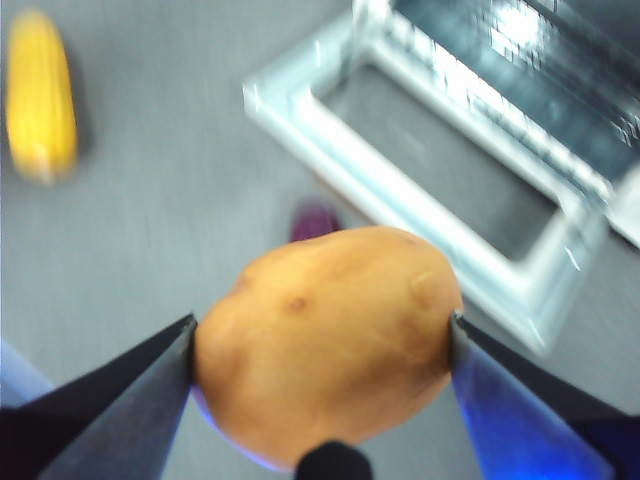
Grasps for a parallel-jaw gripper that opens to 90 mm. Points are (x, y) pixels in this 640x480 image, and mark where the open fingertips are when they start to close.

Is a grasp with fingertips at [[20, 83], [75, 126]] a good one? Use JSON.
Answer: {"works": false, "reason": "too_narrow"}

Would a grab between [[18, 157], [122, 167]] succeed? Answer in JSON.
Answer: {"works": false, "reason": "off_balance"}

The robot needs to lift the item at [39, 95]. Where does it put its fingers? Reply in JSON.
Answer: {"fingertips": [[5, 108], [88, 101]]}

